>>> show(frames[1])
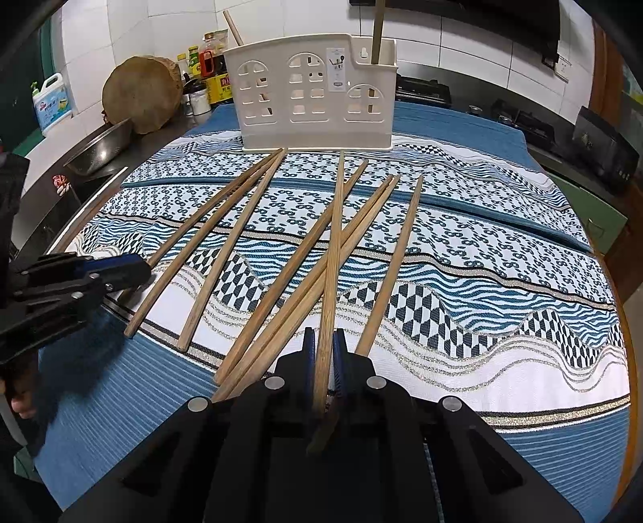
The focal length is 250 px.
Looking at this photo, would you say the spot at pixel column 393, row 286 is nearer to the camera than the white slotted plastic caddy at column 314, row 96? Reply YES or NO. YES
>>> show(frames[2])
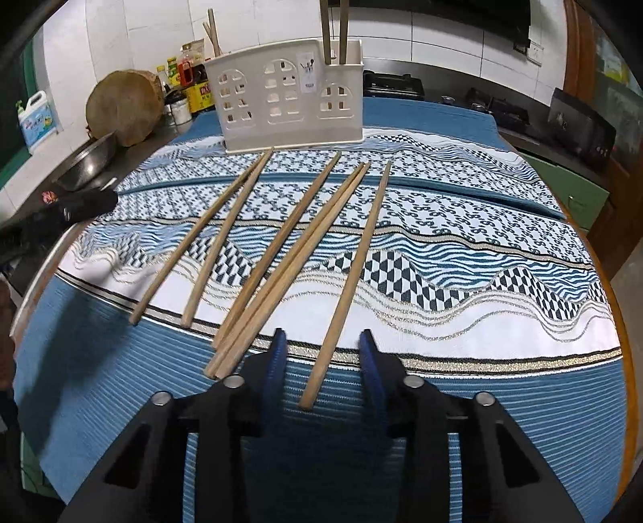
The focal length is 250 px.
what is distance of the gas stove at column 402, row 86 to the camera 60.7 cm
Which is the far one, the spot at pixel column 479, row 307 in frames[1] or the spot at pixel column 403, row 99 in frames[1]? The spot at pixel column 403, row 99 in frames[1]
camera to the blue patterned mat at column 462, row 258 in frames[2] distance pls 16.1 cm
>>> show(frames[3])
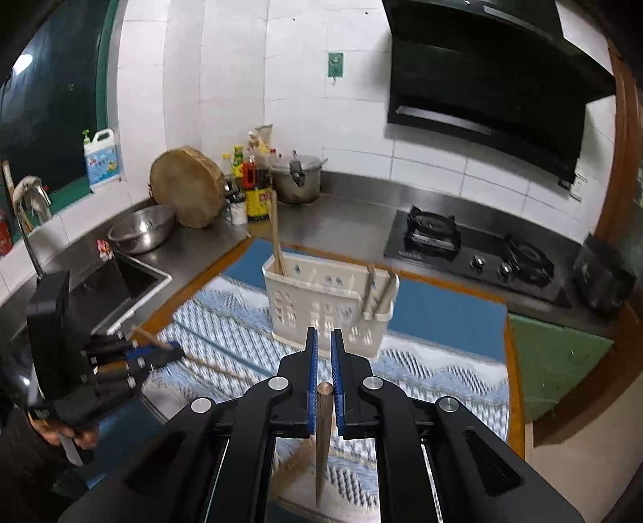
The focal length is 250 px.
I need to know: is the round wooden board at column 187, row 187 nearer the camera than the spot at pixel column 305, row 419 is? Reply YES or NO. NO
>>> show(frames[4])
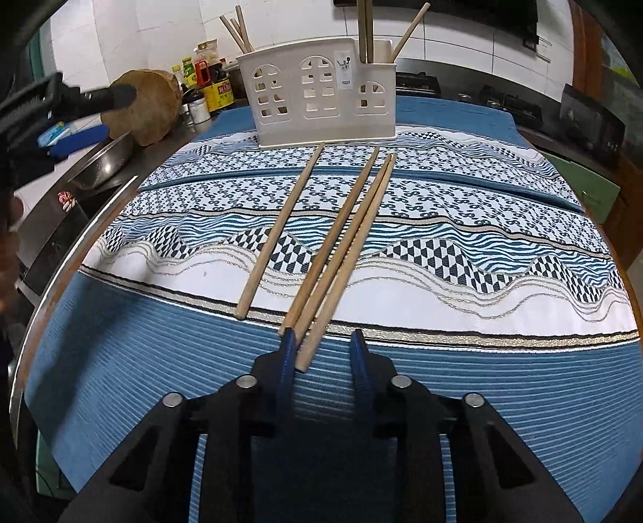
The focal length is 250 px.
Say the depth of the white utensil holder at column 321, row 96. 24.5 cm
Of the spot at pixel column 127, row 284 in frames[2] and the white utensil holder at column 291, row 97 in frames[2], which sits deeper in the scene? The white utensil holder at column 291, row 97 in frames[2]
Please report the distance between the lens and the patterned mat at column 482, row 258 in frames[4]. 15.7 cm
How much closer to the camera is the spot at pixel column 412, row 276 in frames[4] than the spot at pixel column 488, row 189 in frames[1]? 5.5 cm
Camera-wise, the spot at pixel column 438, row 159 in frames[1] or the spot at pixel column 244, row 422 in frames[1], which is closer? The spot at pixel column 244, row 422 in frames[1]
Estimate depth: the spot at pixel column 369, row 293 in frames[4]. 15.2 cm
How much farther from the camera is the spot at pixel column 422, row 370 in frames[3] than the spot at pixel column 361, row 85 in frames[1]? 17.5 cm
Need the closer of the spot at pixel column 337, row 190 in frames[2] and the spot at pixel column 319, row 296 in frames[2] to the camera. The spot at pixel column 319, row 296 in frames[2]
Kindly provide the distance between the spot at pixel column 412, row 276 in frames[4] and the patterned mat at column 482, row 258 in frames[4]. 6.3 cm
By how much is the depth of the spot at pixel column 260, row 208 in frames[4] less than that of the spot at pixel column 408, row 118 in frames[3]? 58.3 cm
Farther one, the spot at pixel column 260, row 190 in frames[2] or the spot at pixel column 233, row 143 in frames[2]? The spot at pixel column 233, row 143 in frames[2]
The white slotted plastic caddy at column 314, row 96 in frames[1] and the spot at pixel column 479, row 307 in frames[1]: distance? 25.3 cm
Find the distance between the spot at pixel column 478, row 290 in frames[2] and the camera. 14.5 cm
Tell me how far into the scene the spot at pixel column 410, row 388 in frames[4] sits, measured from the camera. 7.1 cm
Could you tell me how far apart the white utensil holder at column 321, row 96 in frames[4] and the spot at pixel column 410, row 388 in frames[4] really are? 30.8 cm
